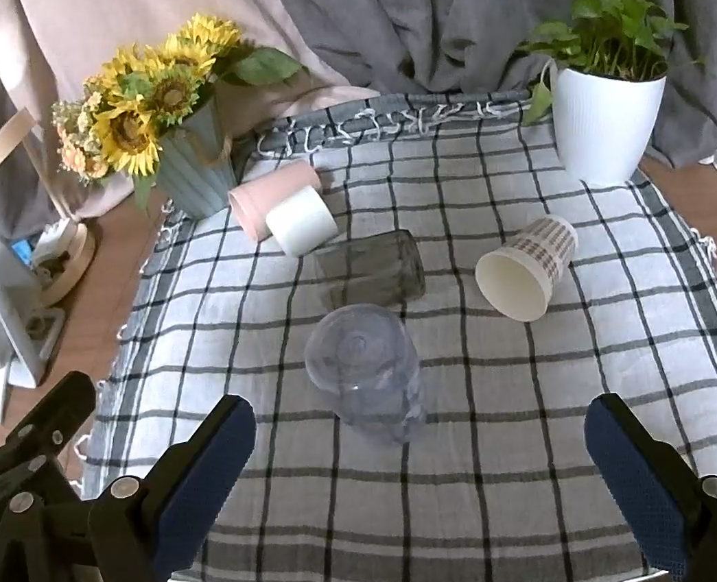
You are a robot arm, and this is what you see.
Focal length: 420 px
Question: What's the extra depth of the spot at pixel (208, 290) beyond the spot at pixel (615, 54)?
(1) 20.2 cm
(2) 14.3 cm
Answer: 2

Question: Depth of the spot at pixel (369, 173) minus depth of the spot at pixel (612, 107)?
(1) 20.7 cm
(2) 43.1 cm
Answer: 1

Question: What is the depth value of the spot at pixel (628, 556)?
(1) 21.7 cm
(2) 41.5 cm
(3) 79.6 cm
Answer: 1

Question: Which one is deeper in the image, the spot at pixel (696, 358) or the spot at pixel (167, 214)?
(1) the spot at pixel (167, 214)
(2) the spot at pixel (696, 358)
Answer: 1

